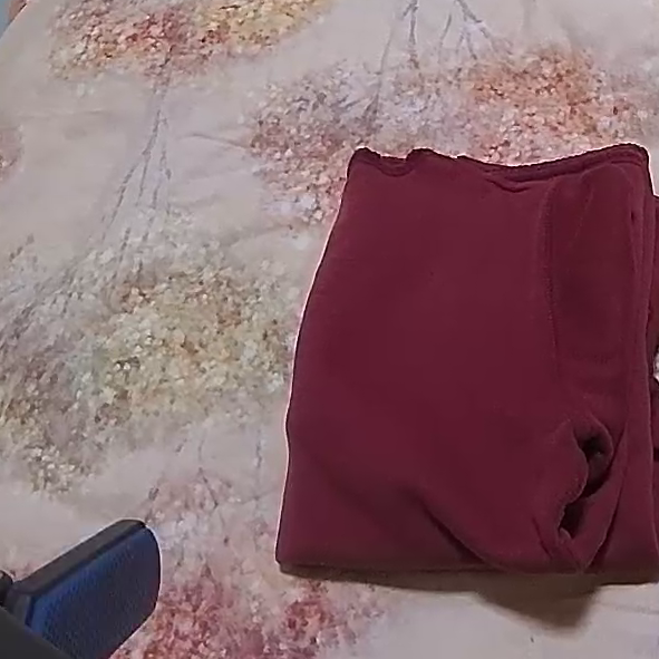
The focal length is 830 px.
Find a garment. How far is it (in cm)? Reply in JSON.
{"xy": [475, 415], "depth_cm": 42.0}
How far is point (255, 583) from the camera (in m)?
0.445
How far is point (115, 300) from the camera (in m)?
0.568
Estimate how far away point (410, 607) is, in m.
0.415
